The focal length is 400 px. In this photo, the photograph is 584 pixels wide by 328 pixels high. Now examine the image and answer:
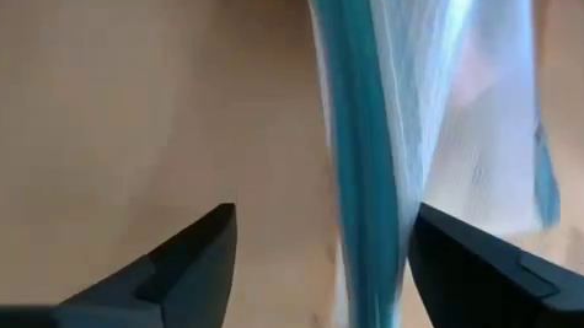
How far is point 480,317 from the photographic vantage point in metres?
0.073

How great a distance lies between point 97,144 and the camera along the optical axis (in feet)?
0.420

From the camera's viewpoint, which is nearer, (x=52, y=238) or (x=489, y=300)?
(x=489, y=300)

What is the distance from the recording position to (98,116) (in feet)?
0.423

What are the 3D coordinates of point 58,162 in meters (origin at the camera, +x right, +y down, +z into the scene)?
(-0.073, 0.000, 0.122)

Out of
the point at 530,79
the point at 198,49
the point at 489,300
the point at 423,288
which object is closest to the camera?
the point at 489,300

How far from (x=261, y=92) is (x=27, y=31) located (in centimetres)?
8.1

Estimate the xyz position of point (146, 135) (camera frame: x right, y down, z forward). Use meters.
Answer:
(-0.050, -0.010, 0.136)

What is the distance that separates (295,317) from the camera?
0.519 feet

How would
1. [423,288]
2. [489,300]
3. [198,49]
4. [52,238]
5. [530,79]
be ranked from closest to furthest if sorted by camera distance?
[489,300], [423,288], [52,238], [198,49], [530,79]

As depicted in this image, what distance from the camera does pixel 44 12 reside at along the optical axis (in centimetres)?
12.3

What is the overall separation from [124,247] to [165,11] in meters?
0.084

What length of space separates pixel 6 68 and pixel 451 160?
0.633 feet

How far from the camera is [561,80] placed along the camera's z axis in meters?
0.280

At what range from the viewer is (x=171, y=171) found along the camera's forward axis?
0.139 m

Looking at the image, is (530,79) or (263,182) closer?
(263,182)

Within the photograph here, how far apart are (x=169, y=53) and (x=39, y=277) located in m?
0.084

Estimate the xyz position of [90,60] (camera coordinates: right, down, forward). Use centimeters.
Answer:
(-6.7, -3.4, 12.9)

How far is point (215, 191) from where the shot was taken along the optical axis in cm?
14.6

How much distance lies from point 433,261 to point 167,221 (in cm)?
8.8

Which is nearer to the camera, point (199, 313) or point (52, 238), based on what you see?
point (199, 313)

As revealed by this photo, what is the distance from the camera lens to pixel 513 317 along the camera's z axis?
64mm

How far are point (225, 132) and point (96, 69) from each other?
4.9 centimetres
